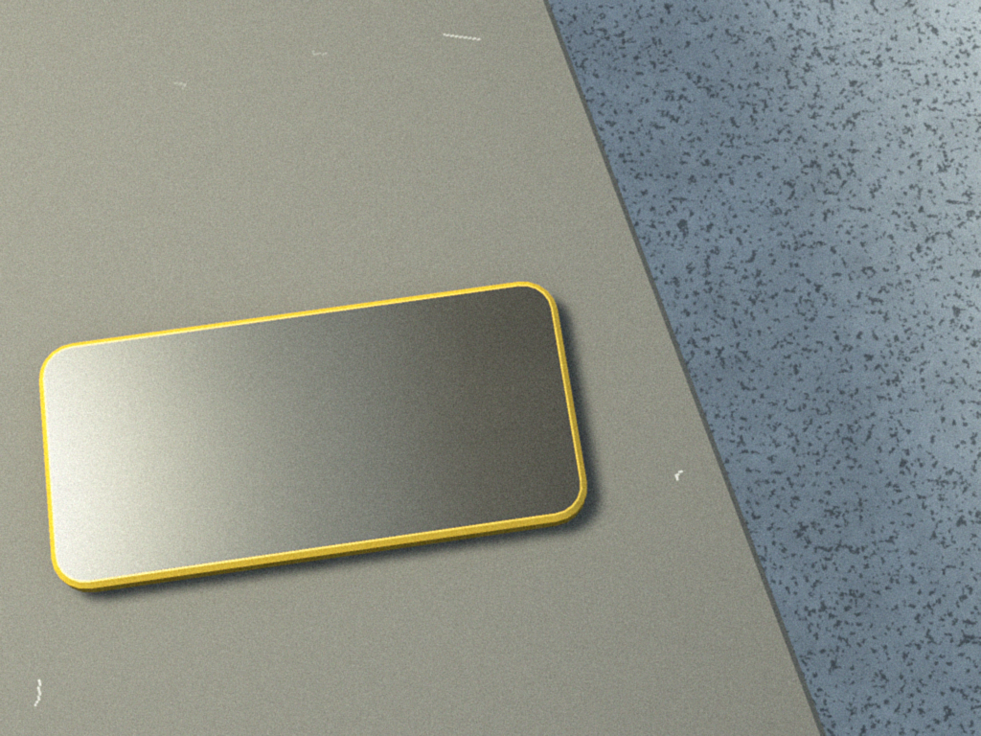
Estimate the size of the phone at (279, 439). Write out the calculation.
Actual size ≈ 15.2 cm
Edges: (46, 473), (572, 397)
Size in pixels = sqrt((572 - 46)^2 + (473 - 397)^2) = 531 px
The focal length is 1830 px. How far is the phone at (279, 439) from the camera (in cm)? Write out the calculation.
Depth = focal length * actual size / size in pixels = 1830 * 15.2 / 531 = 52.4 cm
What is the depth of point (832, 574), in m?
1.134
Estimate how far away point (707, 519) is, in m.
0.524
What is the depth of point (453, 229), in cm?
55.5
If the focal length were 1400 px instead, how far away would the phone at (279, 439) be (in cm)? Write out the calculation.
Depth = focal length * actual size / size in pixels = 1400 * 15.2 / 531 = 40.1 cm
